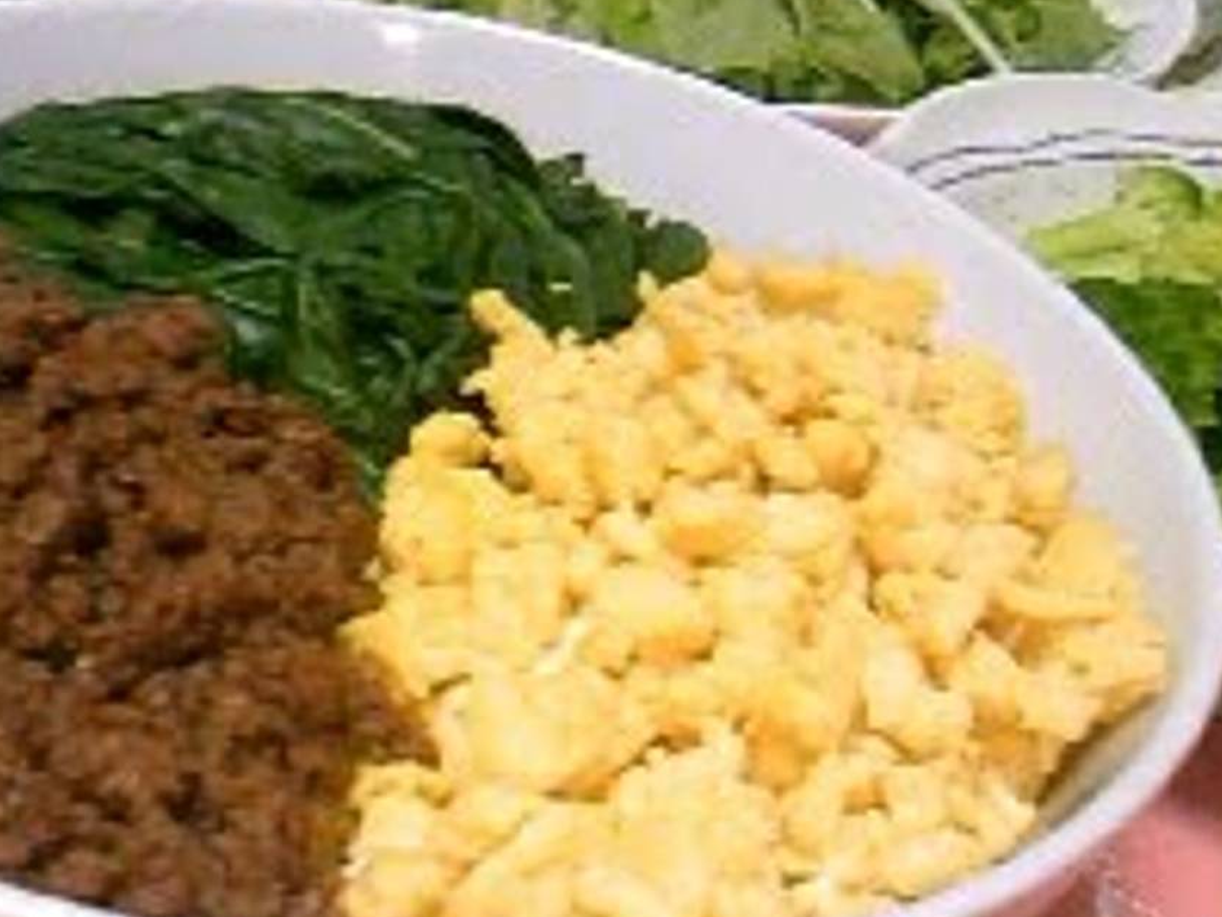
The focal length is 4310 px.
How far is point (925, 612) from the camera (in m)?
0.402
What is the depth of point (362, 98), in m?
0.466
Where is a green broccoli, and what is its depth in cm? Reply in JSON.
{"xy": [1186, 290], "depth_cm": 47.8}
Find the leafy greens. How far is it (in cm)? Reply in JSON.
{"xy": [306, 230], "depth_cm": 44.2}
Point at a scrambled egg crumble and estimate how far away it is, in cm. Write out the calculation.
Position in the image: (728, 625)
Edges: (360, 802), (1065, 459)
Size in the image = sqrt((1065 - 360)^2 + (802 - 459)^2) = 784 px
Physical size: about 7.2 cm
Depth = focal length * physical size / size in the image = 4310 * 7.2 / 784 = 39.6 cm
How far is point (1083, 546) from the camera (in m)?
0.421
